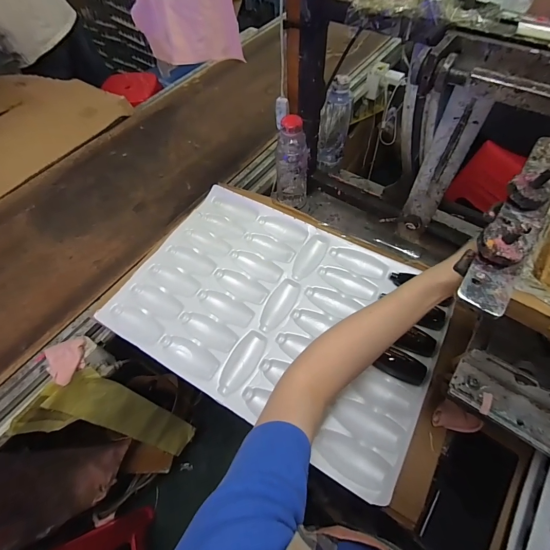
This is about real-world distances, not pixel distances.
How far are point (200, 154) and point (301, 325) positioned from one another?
0.607 metres

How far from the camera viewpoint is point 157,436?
0.976 meters

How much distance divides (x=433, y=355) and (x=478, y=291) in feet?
1.006

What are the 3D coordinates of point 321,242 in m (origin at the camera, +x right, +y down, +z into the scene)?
(0.092, -0.065, 0.635)

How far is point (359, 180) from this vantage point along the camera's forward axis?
75.6 centimetres

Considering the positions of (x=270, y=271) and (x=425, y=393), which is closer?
(x=425, y=393)

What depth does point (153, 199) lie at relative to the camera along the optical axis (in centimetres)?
82.3

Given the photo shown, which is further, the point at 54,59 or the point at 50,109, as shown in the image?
the point at 54,59

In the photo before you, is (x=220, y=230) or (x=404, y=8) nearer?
(x=404, y=8)

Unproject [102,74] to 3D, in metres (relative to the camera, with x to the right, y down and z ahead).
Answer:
(-0.952, -1.105, 1.756)

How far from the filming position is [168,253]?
2.094 feet

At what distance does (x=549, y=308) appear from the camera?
227 mm

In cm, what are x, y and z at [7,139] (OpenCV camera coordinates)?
(-81.5, -41.5, 97.3)

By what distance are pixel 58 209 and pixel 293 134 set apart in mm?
654

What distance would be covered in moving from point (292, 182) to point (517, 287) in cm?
47.8

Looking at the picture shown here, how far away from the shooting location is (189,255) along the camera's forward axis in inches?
24.91

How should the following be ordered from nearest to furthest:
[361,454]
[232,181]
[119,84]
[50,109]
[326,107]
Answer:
[361,454], [326,107], [232,181], [50,109], [119,84]

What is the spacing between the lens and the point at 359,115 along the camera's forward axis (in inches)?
53.46

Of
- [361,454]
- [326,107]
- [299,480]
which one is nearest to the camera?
[299,480]

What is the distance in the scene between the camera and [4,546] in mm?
703

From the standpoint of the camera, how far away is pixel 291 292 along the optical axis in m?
0.580

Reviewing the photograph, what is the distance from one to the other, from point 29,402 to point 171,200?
0.521 m

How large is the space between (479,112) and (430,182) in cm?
12.6
